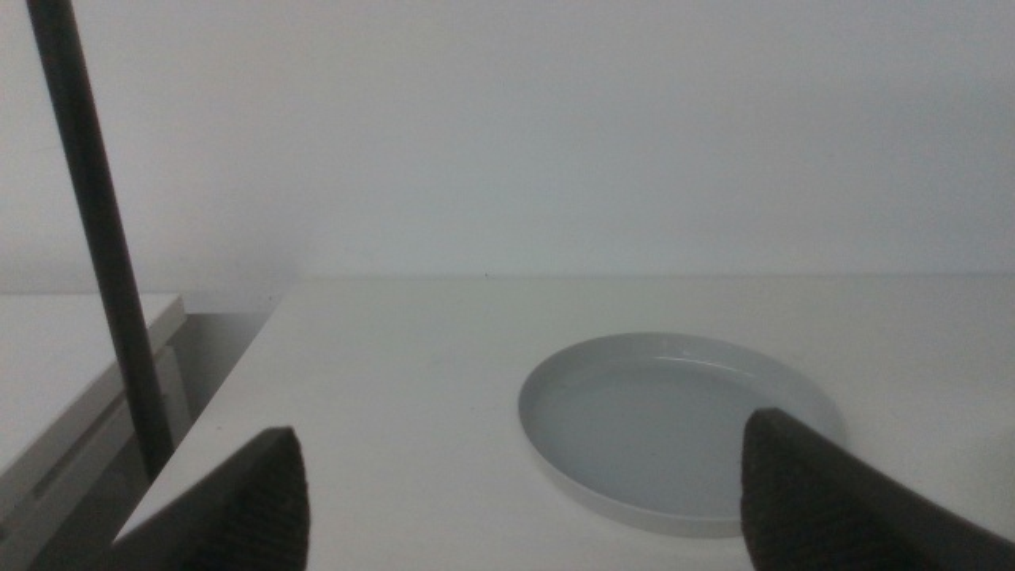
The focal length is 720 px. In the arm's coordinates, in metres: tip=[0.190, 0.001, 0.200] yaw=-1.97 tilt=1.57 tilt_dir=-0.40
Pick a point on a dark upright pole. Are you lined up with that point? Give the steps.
Dark upright pole: at (95, 238)
Where the gripper would land if lowered vertically: below the picture
Offset right in the picture ≈ -0.226 m
Offset up in the picture ≈ 0.276 m
Picture right, in the arm's axes = (cos(yaw), sin(yaw)) = (cos(-1.97), sin(-1.97)) = (-0.389, -0.921)
Picture up, in the arm's axes = (-sin(yaw), cos(yaw)) = (0.921, -0.389)
Move = offset right × picture right + offset up × picture up = -0.226 × (-0.389, -0.921) + 0.276 × (0.921, -0.389) = (0.342, 0.101) m
New position = tip + move = (0.190, 0.001) + (0.342, 0.101) = (0.532, 0.102) m
Length of the move = √(0.342² + 0.101²) = 0.357 m
Lined up (within 0.02 m)? 0.357 ≥ 0.02, so no
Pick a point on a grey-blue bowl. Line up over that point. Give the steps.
Grey-blue bowl: at (674, 429)
Where the gripper would land if lowered vertically: below the picture
Offset right in the picture ≈ 0.092 m
Offset up in the picture ≈ 0.260 m
Picture right, in the arm's axes = (cos(yaw), sin(yaw)) = (cos(-1.97), sin(-1.97)) = (-0.389, -0.921)
Picture up, in the arm's axes = (-sin(yaw), cos(yaw)) = (0.921, -0.389)
Move = offset right × picture right + offset up × picture up = 0.092 × (-0.389, -0.921) + 0.260 × (0.921, -0.389) = (0.204, -0.186) m
New position = tip + move = (0.190, 0.001) + (0.204, -0.186) = (0.394, -0.185) m
Length of the move = √(0.204² + (-0.186)²) = 0.276 m
Lined up before moving (within 0.02 m)? 0.276 ≥ 0.02, so no
